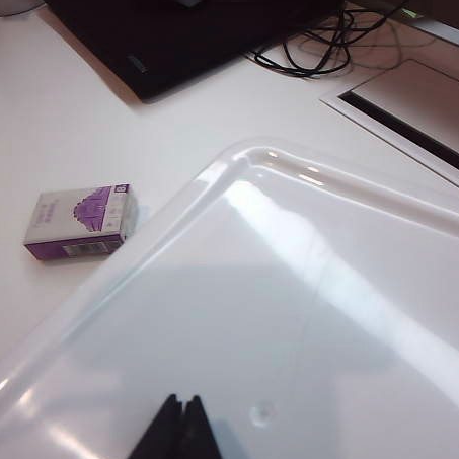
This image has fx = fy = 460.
To bring the tool in line with the purple-and-white box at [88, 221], nudge it left.
